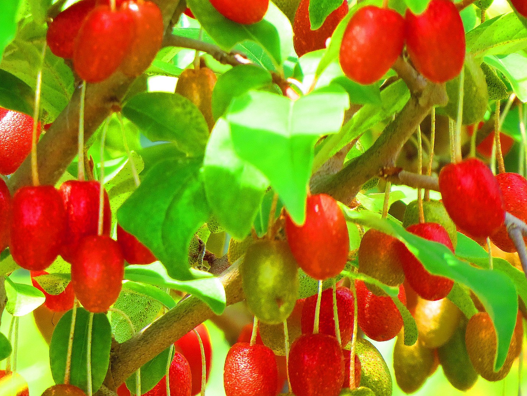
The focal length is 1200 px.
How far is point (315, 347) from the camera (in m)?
0.281
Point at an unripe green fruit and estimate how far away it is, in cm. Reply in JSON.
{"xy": [269, 280], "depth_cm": 24.5}
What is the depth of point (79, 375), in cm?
29.2
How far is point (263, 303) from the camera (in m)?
0.247
